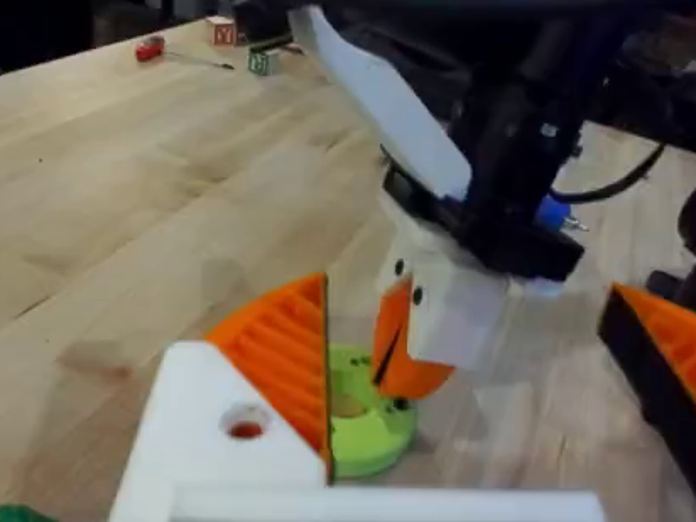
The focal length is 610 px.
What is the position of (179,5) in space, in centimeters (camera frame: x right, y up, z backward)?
(-79.4, 120.2, -289.1)

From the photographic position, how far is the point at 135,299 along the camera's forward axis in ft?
1.383

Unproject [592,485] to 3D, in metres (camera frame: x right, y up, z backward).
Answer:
(0.145, -0.134, -0.371)

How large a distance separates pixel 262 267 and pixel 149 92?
0.353m

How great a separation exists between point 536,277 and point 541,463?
151 millimetres

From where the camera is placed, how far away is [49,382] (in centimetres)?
35.0

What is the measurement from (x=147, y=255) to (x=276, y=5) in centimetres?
29.5

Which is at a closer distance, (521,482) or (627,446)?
(521,482)

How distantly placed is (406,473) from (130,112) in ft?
1.638

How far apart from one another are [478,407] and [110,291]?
0.861ft

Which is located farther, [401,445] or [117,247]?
[117,247]

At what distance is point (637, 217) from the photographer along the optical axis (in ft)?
2.283

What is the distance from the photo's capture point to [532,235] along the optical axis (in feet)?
0.900

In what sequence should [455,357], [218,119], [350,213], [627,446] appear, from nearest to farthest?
[455,357], [627,446], [350,213], [218,119]

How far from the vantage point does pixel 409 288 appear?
0.326 m

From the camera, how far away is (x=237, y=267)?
0.475 metres

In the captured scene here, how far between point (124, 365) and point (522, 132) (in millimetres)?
264

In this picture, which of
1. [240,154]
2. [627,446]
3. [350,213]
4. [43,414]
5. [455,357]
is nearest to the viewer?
[455,357]

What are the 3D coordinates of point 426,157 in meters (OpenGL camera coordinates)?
(0.034, 0.044, -0.268)

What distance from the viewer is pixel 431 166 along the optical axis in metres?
0.270

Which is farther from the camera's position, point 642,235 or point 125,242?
point 642,235

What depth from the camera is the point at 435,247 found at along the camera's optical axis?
0.288m

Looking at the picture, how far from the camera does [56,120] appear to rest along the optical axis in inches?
24.22
